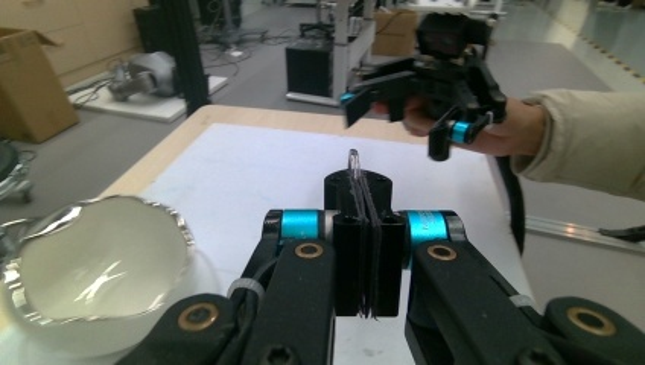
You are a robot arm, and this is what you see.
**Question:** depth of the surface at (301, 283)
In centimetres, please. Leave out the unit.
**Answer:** 6.2

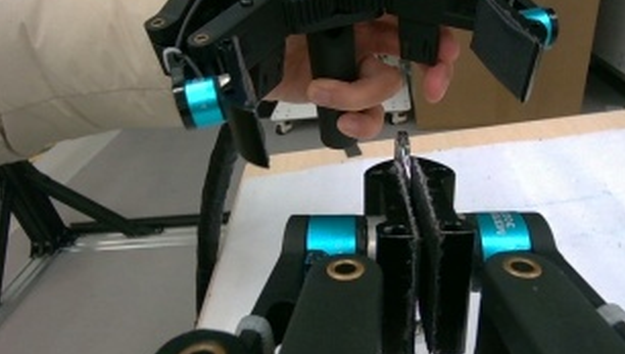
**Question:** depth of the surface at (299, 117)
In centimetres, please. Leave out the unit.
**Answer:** 231.8

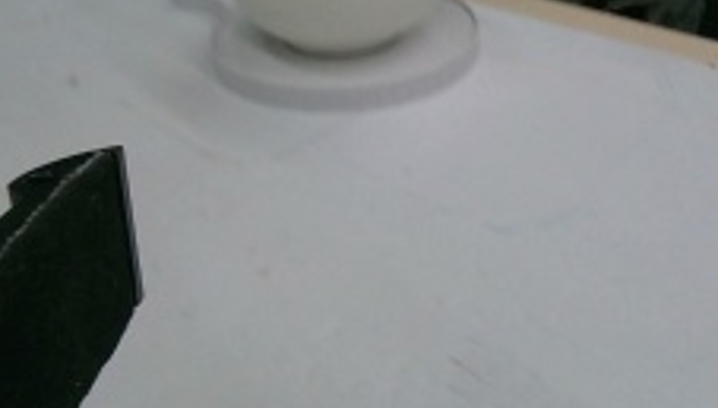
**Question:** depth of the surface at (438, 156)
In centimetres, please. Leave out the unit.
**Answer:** 32.9

